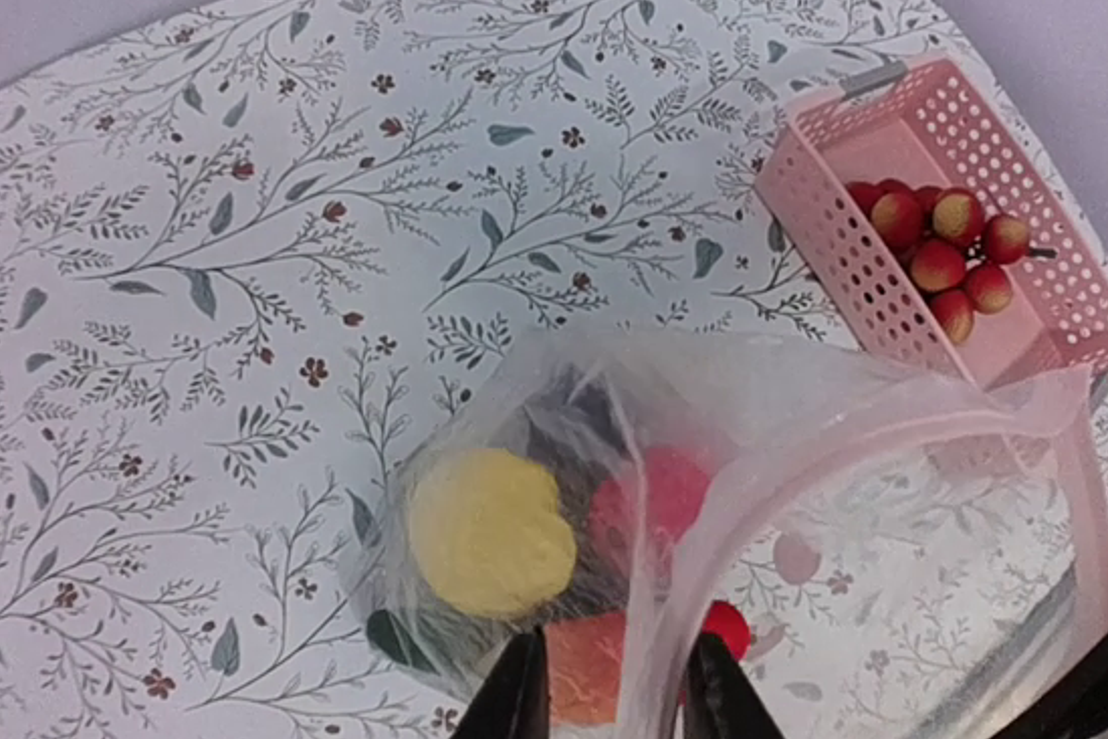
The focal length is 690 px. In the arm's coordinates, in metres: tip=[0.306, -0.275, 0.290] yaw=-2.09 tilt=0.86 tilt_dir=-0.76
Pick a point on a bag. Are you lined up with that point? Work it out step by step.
Bag: at (507, 511)
Spot straight below the gripper: (495, 601)
Offset right in the image ≈ 0.004 m
Offset up in the image ≈ 0.039 m
Image right, in the arm's axes = (cos(yaw), sin(yaw)) = (cos(-2.09), sin(-2.09)) = (-0.496, -0.868)
Image up, in the arm's axes = (-sin(yaw), cos(yaw)) = (0.868, -0.496)
Move = offset right · image right + offset up · image up = 0.004 · (-0.496, -0.868) + 0.039 · (0.868, -0.496) = (0.032, -0.023) m
Goal = tip + move = (0.306, -0.275) + (0.032, -0.023) = (0.338, -0.298) m
Length of the move = √(0.032² + (-0.023)²) = 0.039 m
Lined up (within 0.02 m)? 0.039 ≥ 0.02, so no
